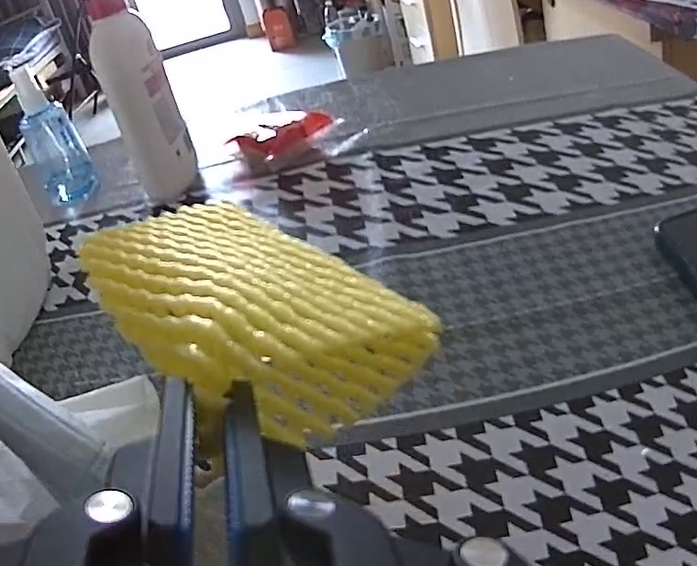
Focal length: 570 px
Distance of the point at <210, 76> from the lens?
I'd estimate 3.126 m.
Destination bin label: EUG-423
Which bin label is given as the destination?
The destination bin label is EUG-423.
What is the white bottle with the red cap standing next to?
It is standing next to a clear blue bottle.
what is distance of the blue sanitizer bottle seen at <52, 146> to the camera
0.420 m or so.
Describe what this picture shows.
A gripper holds a yellow foam net above a table with a black, white and grey houndstooth cover, with bottles and a red and clear plastic packet further back.
At what distance from the camera does the point at <209, 158> appear?
0.459 m, roughly.
How far is the point at <40, 303> from the blue sanitizer bottle seen at <52, 146>?
That's roughly 0.169 m.
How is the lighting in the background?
Very bright, washed out near the doorway
